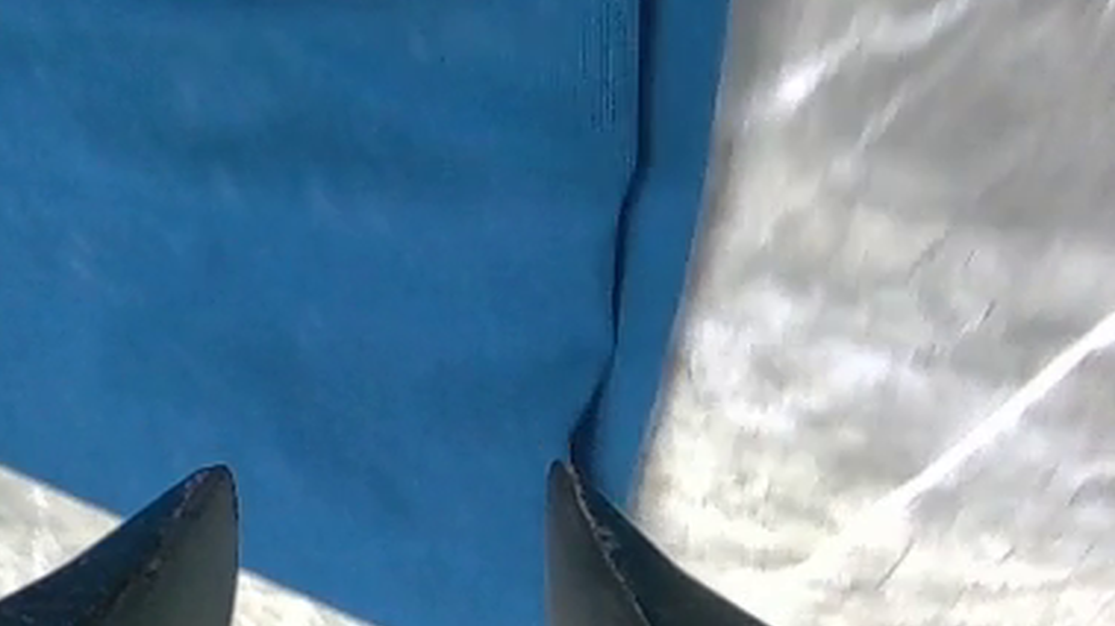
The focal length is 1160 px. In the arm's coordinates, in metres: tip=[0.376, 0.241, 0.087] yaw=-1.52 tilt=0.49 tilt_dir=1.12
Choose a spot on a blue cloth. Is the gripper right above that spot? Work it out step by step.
Blue cloth: at (222, 24)
Spot straight below the gripper: (544, 275)
Offset right in the picture ~ -0.055 m
Offset up in the picture ~ 0.035 m
Picture right, in the arm's axes = (cos(yaw), sin(yaw)) = (cos(-1.52), sin(-1.52)) = (0.051, -0.999)
Picture up, in the arm's axes = (-sin(yaw), cos(yaw)) = (0.999, 0.051)
Move = offset right * picture right + offset up * picture up = -0.055 * (0.051, -0.999) + 0.035 * (0.999, 0.051) = (0.032, 0.057) m
New position = tip + move = (0.376, 0.241) + (0.032, 0.057) = (0.408, 0.298) m
Distance to move = sqrt(0.032**2 + 0.057**2) = 0.065 m
Lined up (within 0.02 m)? 0.065 >= 0.02, so no
